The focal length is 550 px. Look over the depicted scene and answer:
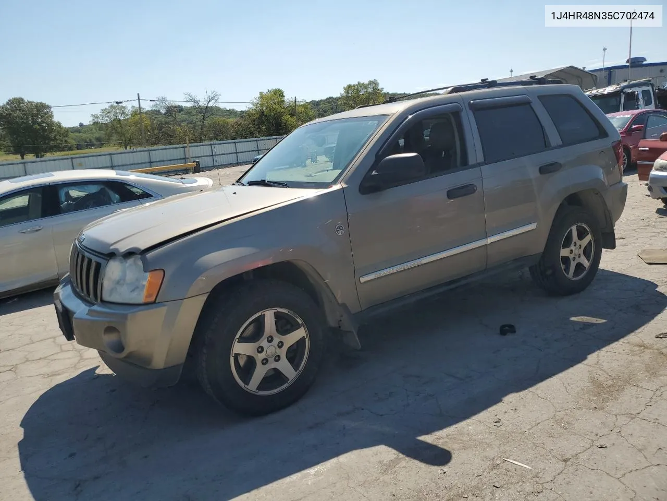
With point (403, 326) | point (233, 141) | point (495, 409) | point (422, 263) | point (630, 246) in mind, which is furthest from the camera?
point (233, 141)

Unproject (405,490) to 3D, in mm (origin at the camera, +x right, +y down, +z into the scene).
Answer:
(352, 1178, 2719)

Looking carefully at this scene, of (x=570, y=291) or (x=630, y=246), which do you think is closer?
(x=570, y=291)

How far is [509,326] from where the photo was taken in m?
4.65

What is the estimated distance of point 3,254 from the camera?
6551mm

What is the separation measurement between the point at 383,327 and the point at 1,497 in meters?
3.10

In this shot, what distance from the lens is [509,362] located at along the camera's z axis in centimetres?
405

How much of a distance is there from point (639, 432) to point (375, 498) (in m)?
1.52

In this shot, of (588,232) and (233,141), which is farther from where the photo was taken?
(233,141)

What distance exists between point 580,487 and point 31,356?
4643 mm

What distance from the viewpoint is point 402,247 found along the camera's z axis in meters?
4.00

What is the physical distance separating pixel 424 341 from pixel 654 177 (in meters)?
6.28

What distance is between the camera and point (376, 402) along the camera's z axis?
3.64 metres

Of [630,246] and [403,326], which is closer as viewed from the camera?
[403,326]

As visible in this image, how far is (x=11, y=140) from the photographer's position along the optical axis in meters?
62.9

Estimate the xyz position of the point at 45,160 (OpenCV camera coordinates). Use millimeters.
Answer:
(-18288, -5710, 35188)

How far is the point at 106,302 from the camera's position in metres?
3.36

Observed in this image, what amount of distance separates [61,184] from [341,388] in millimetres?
4971

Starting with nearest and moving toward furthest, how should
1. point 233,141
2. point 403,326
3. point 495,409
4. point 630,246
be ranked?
point 495,409 → point 403,326 → point 630,246 → point 233,141

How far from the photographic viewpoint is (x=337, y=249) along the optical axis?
146 inches

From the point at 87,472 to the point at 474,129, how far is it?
3.66 metres

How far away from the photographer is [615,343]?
13.9 feet

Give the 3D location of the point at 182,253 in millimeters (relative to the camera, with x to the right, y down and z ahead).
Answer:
(-877, 20, 3219)
